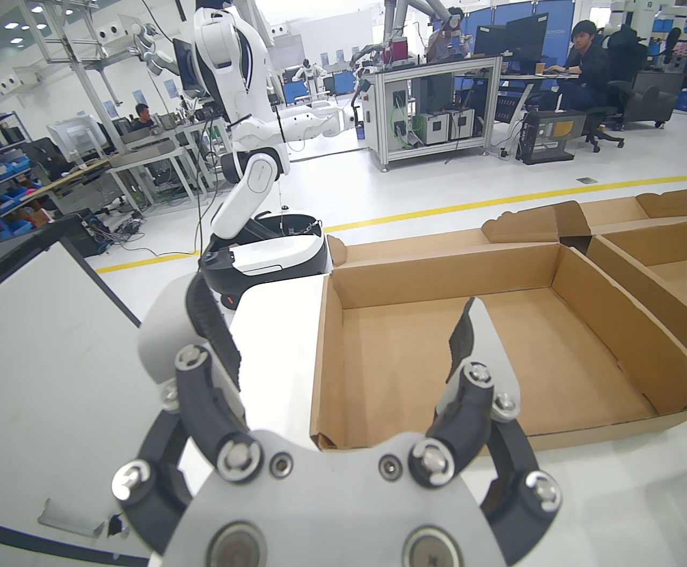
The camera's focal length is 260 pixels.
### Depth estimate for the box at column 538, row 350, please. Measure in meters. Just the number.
0.282

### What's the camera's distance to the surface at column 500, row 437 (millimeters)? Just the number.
74

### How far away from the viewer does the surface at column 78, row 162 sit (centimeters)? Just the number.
261.8

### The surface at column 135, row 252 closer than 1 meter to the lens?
no

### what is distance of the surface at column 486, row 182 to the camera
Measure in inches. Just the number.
87.6

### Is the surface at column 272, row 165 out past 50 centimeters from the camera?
yes

